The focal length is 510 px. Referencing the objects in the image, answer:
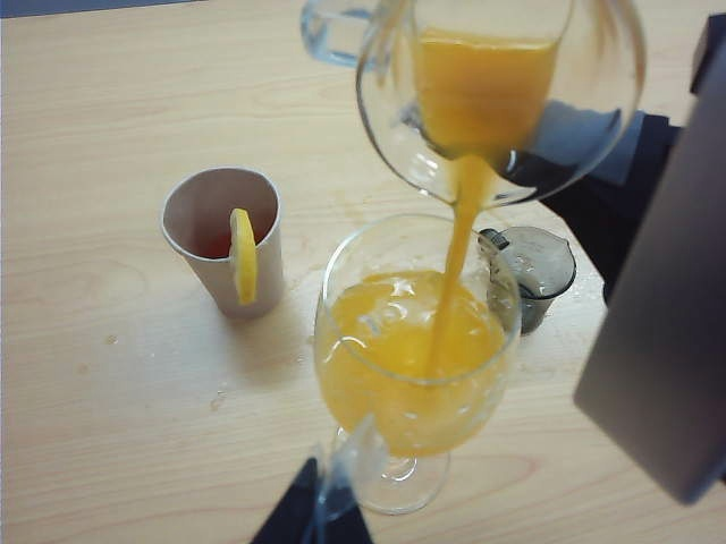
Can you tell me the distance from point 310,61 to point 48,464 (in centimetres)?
43.3

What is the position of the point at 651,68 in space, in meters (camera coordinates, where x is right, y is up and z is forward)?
(0.300, 0.220, 0.556)

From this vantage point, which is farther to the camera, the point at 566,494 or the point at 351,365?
the point at 566,494

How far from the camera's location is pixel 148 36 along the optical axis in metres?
0.563

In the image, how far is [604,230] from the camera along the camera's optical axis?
0.150 metres

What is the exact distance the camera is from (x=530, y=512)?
1.030ft

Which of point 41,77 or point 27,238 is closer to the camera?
point 27,238

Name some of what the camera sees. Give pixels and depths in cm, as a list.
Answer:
- lemon slice (244, 255): 27.0 cm
- goblet (414, 341): 19.3 cm

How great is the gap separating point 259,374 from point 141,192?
20.4 cm

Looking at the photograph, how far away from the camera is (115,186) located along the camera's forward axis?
1.463 feet

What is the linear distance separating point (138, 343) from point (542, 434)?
0.933ft

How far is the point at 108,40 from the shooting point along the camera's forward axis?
558 millimetres

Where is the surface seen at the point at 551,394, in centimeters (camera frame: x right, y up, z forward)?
(12.3, -8.3, 35.4)

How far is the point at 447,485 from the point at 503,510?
35 millimetres

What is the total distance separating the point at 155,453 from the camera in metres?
0.327

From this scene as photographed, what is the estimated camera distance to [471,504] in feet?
1.034

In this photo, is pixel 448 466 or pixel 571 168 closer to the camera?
pixel 571 168

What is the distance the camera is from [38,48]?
1.799 feet
